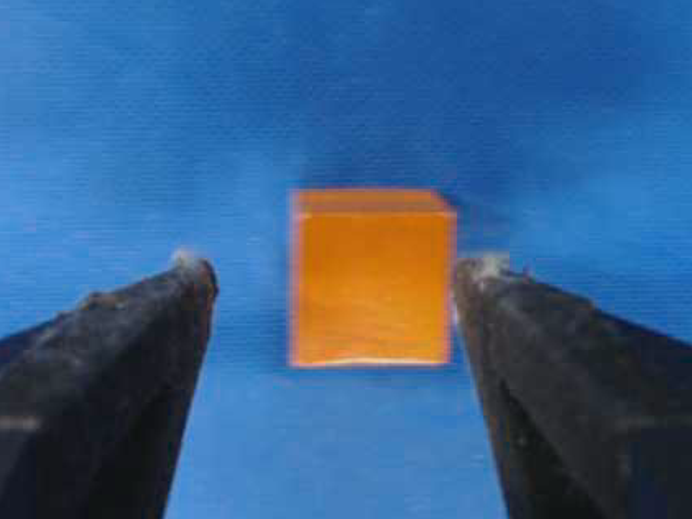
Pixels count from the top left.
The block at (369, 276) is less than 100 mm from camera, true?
no
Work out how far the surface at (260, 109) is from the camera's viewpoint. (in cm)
18.6 cm
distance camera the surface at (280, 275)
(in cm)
19.3 cm
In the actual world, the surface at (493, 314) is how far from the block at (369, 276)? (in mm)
36 mm
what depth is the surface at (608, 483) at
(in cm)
9.4 cm
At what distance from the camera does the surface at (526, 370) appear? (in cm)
12.4 cm
